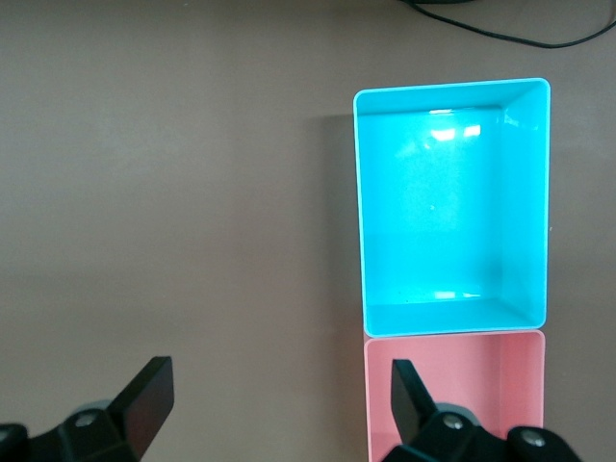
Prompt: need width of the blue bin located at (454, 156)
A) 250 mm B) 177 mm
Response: A

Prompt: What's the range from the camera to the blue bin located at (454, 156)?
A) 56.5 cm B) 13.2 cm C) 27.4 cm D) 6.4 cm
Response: A

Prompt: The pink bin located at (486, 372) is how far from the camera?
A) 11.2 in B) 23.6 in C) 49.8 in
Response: B

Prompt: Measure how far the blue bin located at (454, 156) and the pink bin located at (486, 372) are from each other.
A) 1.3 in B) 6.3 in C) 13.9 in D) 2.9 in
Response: C

